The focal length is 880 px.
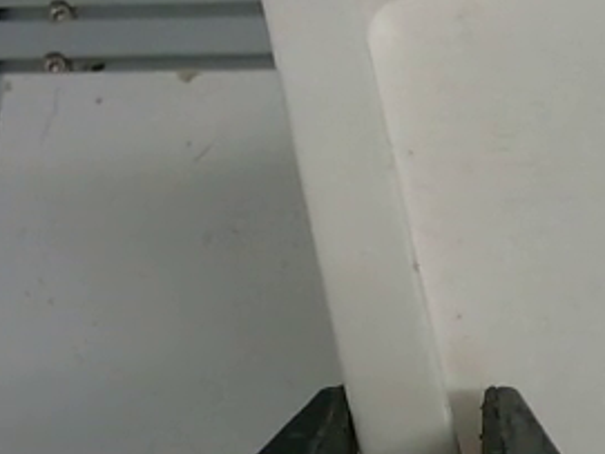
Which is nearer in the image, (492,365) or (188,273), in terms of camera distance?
(492,365)

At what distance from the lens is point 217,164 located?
0.43 meters

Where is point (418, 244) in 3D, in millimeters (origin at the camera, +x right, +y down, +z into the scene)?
(21, 3, 154)

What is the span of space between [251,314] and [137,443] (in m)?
0.08

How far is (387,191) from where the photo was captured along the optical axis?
0.13m

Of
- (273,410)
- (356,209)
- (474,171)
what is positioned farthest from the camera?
(273,410)

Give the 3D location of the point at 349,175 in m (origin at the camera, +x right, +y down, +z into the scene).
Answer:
(0.007, -0.008, 0.134)

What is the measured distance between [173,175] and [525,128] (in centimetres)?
29.3

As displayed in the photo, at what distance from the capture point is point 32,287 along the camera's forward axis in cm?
42.7

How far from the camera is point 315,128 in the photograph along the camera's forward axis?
0.448ft

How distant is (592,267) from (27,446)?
0.32 metres

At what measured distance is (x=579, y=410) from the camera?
14.4 cm

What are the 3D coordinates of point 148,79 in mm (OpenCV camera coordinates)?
(-72, -70, 449)

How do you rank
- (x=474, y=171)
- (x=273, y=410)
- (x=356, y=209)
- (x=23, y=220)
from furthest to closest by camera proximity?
(x=23, y=220), (x=273, y=410), (x=474, y=171), (x=356, y=209)

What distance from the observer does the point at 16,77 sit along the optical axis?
46.2 cm

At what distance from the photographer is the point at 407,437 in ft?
0.41

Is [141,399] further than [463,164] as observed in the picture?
Yes

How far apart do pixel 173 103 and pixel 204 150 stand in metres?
0.03

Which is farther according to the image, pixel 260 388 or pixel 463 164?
pixel 260 388

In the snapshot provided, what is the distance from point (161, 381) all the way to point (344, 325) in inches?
11.28

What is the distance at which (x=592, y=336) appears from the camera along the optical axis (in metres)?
0.15

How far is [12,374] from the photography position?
417 mm

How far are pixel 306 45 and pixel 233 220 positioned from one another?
28.4cm
